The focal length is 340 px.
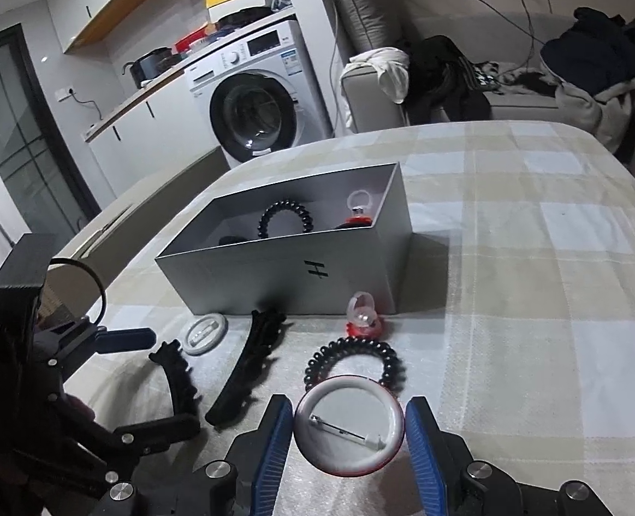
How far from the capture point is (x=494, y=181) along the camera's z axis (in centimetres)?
31.0

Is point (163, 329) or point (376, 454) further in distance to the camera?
point (163, 329)

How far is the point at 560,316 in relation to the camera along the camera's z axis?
0.517 ft

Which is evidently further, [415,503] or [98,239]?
[98,239]

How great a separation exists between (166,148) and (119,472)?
203.9 cm

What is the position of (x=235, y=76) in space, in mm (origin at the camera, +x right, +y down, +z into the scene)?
(-376, -818, 1315)

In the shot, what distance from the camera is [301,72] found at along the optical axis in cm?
126.7

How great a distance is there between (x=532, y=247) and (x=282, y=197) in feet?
0.69

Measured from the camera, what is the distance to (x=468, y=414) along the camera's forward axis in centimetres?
13.5

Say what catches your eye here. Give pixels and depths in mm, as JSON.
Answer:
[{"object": "grey open box", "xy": [286, 272], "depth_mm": 211}, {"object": "washing machine", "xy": [254, 102], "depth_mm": 1465}, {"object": "table", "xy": [587, 321], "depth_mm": 147}]

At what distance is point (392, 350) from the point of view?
0.17 m

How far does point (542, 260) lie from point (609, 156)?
273 mm

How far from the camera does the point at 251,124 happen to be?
60.34 inches

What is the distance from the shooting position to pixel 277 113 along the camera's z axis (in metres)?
1.44

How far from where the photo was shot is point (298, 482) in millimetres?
134

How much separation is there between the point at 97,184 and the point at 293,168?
2.29m

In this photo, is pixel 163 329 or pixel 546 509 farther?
pixel 163 329

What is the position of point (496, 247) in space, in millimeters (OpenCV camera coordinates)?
(132, -12, 226)
